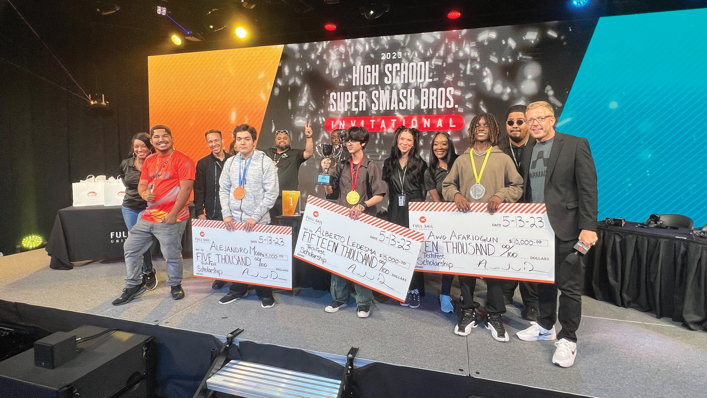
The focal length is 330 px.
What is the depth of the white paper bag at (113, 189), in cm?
441.8
